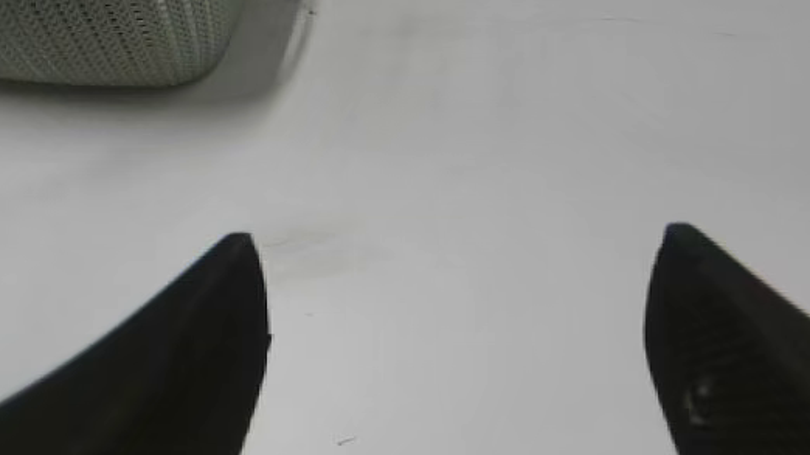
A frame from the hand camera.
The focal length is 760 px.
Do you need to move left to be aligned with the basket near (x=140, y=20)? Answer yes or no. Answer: Yes
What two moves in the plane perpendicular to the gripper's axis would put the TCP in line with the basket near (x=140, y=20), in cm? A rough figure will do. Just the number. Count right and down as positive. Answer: -14, 2
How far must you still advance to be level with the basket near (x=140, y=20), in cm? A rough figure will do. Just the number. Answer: 23
